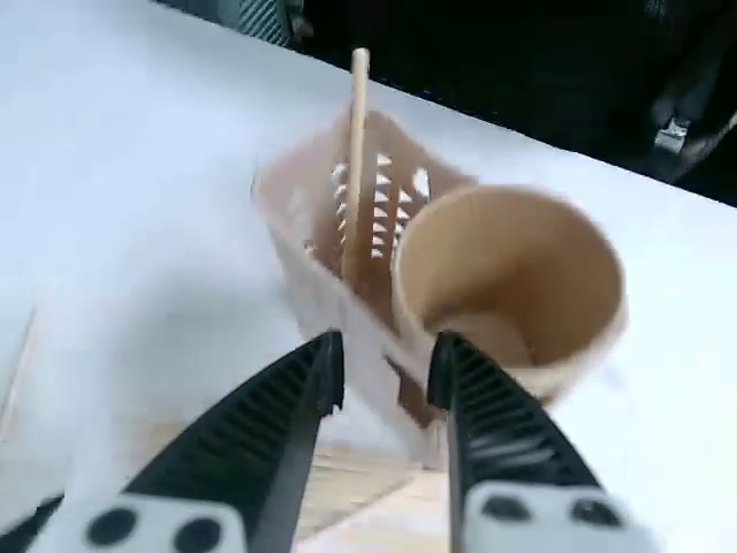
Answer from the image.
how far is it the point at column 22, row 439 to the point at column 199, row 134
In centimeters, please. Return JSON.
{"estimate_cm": 25.1}
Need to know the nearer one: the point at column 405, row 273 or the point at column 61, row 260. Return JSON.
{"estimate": "point at column 405, row 273"}
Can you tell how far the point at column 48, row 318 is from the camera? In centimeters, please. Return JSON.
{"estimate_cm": 35.0}
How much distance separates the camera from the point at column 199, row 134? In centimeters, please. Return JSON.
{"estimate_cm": 42.4}
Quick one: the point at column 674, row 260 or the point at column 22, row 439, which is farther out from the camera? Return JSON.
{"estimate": "point at column 674, row 260"}
